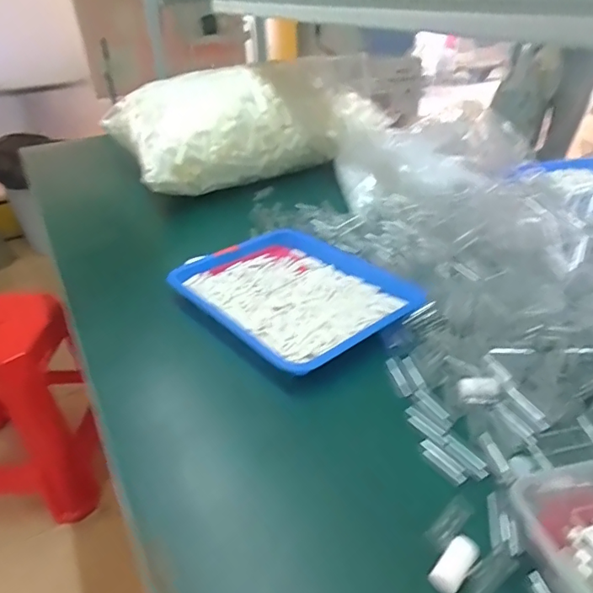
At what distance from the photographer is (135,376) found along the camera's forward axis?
789 millimetres

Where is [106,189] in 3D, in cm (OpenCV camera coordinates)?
(-64.1, -35.9, 169.2)

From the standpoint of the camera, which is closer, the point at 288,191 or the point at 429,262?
the point at 429,262

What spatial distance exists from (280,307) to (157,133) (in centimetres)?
55.2

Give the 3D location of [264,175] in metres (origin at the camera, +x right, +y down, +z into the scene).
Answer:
(-0.078, -0.289, 1.199)

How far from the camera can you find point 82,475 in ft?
4.116

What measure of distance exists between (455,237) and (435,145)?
15.43 inches

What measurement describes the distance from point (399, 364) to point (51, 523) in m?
1.077

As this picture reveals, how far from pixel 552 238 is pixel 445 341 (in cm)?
25.7

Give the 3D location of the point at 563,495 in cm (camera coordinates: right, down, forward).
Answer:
(21.7, 16.1, 40.6)

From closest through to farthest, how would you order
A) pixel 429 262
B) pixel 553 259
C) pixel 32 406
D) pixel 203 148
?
pixel 553 259, pixel 429 262, pixel 203 148, pixel 32 406

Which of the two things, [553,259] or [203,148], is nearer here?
[553,259]

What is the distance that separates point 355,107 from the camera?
4.030 feet

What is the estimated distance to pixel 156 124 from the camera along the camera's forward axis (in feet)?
3.541

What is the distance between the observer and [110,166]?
67.17 inches

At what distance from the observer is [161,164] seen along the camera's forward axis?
3.375 feet

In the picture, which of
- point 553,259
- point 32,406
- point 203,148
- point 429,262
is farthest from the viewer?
point 32,406

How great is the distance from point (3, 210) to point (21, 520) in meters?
1.758

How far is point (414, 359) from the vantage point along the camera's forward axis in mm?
621

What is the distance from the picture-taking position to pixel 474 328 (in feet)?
2.132

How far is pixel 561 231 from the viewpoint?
75.3cm

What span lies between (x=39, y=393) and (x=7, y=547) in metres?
0.395

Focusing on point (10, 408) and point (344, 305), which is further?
point (10, 408)
